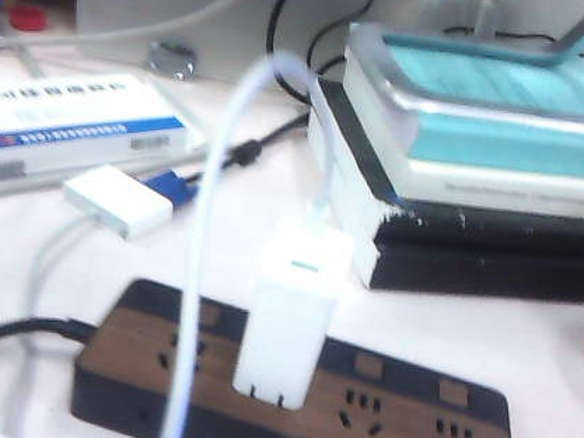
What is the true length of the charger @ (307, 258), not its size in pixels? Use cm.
7.9 cm.
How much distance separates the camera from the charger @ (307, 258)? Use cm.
25.0 cm.
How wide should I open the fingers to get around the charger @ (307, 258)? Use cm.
3.0 cm.
